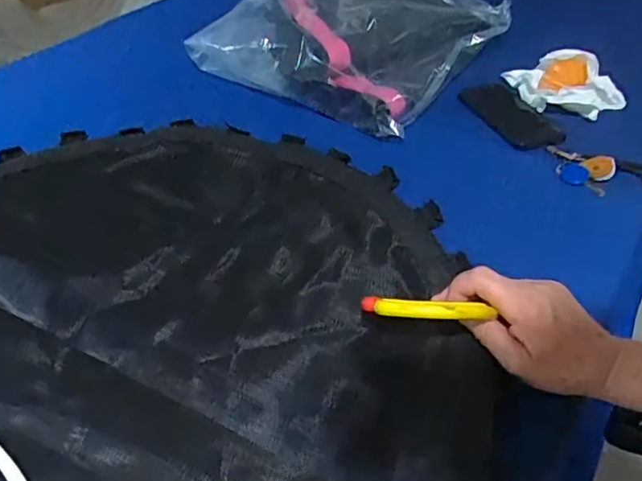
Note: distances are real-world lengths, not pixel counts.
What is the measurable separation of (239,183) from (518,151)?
1.158 ft

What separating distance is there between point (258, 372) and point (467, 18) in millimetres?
670

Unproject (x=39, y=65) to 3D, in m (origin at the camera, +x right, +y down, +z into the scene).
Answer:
(-0.460, -0.286, 0.911)

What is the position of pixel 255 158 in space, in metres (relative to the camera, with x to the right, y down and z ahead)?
(-0.084, -0.105, 0.718)

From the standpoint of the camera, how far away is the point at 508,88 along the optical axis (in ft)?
2.716

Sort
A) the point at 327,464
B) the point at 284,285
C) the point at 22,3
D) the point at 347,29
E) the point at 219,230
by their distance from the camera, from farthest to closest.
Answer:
1. the point at 22,3
2. the point at 347,29
3. the point at 219,230
4. the point at 284,285
5. the point at 327,464

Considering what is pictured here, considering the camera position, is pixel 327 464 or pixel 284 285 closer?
pixel 327 464

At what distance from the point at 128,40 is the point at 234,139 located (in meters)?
0.334

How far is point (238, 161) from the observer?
0.715m

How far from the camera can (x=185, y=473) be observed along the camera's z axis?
1.422ft

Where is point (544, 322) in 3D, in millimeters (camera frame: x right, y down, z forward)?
(180, 66, 455)

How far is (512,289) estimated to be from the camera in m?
0.464

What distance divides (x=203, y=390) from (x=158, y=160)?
359 mm

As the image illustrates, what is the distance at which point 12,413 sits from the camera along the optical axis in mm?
473

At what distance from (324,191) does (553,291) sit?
0.301m

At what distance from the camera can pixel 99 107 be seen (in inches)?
37.96

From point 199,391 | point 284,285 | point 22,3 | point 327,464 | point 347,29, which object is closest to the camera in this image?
point 327,464

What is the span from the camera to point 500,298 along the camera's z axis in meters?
0.465

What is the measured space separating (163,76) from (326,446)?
732mm

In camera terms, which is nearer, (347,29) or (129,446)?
(129,446)

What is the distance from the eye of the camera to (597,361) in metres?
0.442

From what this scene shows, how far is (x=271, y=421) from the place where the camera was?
1.526 feet
